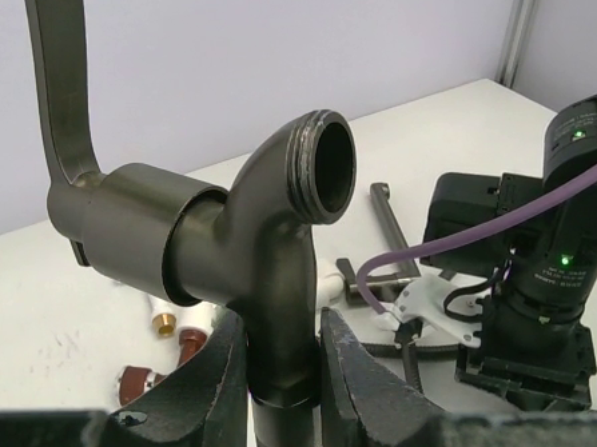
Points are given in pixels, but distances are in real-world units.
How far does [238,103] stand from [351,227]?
251 millimetres

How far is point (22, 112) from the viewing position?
0.619 metres

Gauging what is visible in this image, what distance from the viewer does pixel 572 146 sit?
299 mm

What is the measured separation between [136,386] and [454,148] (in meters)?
0.584

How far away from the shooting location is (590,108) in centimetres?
31.6

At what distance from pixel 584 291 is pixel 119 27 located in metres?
0.561

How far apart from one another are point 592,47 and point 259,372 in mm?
942

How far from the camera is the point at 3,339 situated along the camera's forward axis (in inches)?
21.58

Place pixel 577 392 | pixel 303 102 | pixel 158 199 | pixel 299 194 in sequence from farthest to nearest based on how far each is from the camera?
pixel 303 102 → pixel 577 392 → pixel 158 199 → pixel 299 194

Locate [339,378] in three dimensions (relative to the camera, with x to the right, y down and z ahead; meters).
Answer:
(0.007, 0.028, 0.093)

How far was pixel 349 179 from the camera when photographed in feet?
0.334

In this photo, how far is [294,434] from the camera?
0.128m

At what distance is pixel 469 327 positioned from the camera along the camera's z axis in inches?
15.90

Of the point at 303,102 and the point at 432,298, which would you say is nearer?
the point at 432,298

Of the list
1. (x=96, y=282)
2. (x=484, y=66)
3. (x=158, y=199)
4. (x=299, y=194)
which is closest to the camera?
(x=299, y=194)

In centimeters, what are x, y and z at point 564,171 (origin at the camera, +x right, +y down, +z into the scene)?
(14.9, -2.9, 29.6)

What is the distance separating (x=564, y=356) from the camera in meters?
0.383

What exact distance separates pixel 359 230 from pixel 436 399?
0.250 m

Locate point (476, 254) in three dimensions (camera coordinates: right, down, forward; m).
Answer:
(0.120, 0.021, 0.355)

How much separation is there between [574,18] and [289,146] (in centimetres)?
95.8

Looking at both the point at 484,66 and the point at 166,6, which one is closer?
the point at 166,6

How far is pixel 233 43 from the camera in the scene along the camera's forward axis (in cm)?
70.9

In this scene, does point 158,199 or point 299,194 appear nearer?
point 299,194
